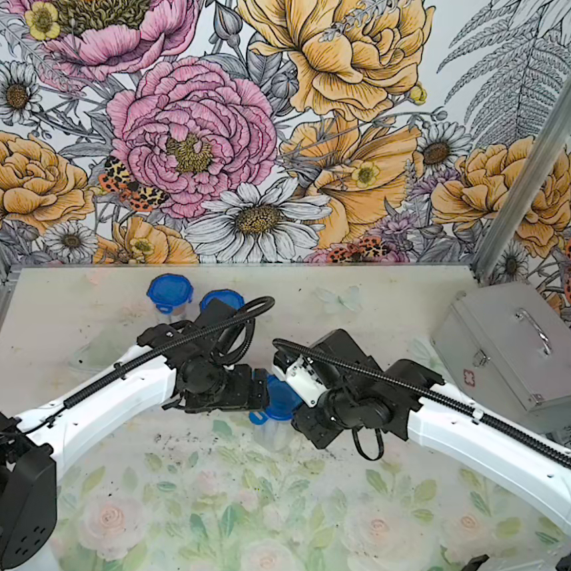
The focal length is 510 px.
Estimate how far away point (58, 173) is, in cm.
107.4
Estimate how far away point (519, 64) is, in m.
0.91
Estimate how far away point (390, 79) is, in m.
0.93
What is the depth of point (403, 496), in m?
0.88
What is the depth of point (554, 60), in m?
0.91
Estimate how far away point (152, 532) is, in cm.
84.4
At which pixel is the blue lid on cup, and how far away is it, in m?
(168, 290), 1.009 m
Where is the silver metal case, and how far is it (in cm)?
(508, 336), 91.4 cm
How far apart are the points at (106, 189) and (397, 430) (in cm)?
80.6
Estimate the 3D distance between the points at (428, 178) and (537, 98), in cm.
23.3
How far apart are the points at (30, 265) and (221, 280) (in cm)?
48.3
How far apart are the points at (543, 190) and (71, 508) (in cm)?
110.9
